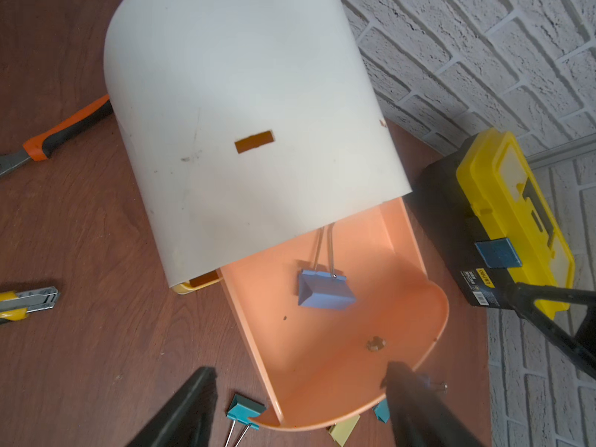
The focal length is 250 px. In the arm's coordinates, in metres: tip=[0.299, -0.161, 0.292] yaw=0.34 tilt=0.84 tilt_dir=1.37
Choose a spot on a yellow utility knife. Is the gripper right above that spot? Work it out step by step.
Yellow utility knife: pixel (12, 308)
Going straight down, the gripper lands at: (241, 337)
Gap right in the picture ≈ -0.172 m
Gap up in the picture ≈ 0.012 m
Picture right, in the arm's axes = (cos(yaw), sin(yaw)) = (cos(0.34), sin(0.34)) = (0.943, 0.333)
Picture up, in the arm's axes = (-sin(yaw), cos(yaw)) = (-0.333, 0.943)
Move = gap right · picture right + gap up · picture up = -0.172 · (0.943, 0.333) + 0.012 · (-0.333, 0.943) = (-0.166, -0.046) m
New position = tip + move = (0.299, -0.161) + (-0.166, -0.046) = (0.133, -0.207) m
Distance to move = √((-0.166)² + (-0.046)²) = 0.172 m
Lined up (within 0.02 m)? 0.172 ≥ 0.02, so no
